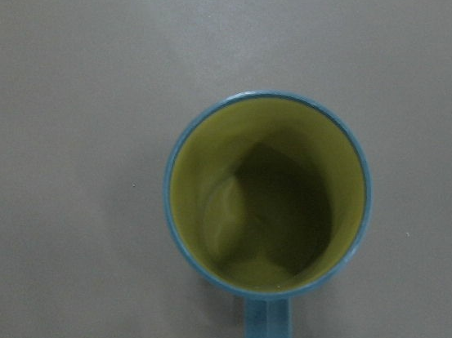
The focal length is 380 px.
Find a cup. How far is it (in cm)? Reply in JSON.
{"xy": [267, 194], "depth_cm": 24.1}
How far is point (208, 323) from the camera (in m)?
0.22
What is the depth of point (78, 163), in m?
0.25
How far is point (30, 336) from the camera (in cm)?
21.2
